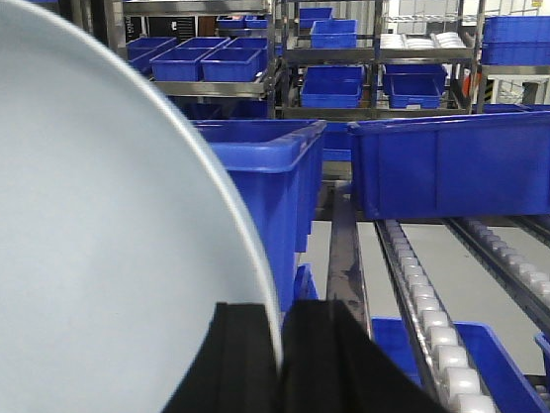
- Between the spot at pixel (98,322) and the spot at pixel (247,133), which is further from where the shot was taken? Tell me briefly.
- The spot at pixel (247,133) is the farther one.
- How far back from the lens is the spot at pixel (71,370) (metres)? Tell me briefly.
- Roughly 0.158 m from the viewpoint.
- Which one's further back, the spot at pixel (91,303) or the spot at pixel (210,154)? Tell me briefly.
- Probably the spot at pixel (91,303).
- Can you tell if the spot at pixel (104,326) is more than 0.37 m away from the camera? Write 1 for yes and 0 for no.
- 0
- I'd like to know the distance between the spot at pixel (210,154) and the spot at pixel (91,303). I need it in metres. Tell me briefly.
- Straight line: 0.073 m.
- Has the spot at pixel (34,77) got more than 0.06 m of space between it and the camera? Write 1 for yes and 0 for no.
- 1
